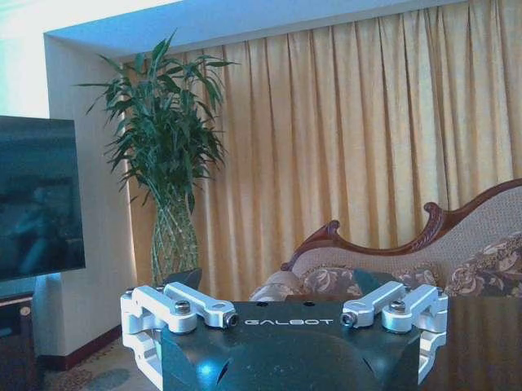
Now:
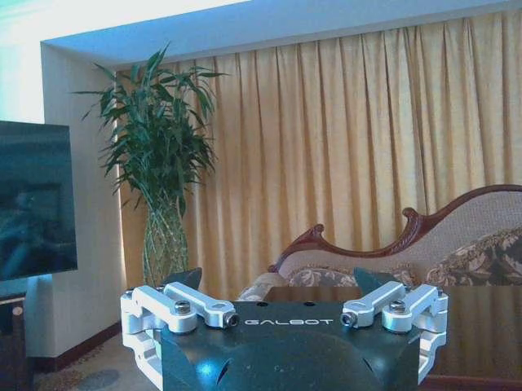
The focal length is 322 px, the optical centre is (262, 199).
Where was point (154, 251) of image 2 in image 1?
[163, 249]
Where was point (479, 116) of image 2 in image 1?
[506, 103]
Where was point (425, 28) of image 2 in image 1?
[448, 8]
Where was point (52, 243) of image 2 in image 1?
[59, 241]
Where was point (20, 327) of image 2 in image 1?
[28, 327]
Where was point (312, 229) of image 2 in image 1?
[327, 225]
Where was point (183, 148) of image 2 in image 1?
[192, 142]
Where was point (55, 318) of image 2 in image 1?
[65, 316]
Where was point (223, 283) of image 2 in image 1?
[234, 283]
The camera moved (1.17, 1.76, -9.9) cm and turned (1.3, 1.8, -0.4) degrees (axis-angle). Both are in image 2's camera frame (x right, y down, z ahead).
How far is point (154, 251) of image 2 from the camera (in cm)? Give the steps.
Same point in image 1: (163, 249)
Lens distortion: small
Without the rotation = (163, 249) rotated by (-1.3, -1.8, 0.4) degrees = (151, 256)
Shift in y = 256 - 251 = 5 px, too small to triangulate
Estimated depth: about 210.3 cm
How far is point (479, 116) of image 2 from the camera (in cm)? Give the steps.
Same point in image 1: (506, 103)
Lens distortion: small
Without the rotation = (506, 103) rotated by (-1.3, -1.8, 0.4) degrees = (490, 115)
Shift in x = 490 - 479 = 11 px
Pixels from centre = 490 - 262 = 228 px
Depth = (focal length * move right - pixels from centre * move ahead) / shift = (322 * 1.17 - 228 * (-9.9)) / 11 = (376.74 - (-2257.2)) / 11 = 2633.94 / 11 = 239.4 cm
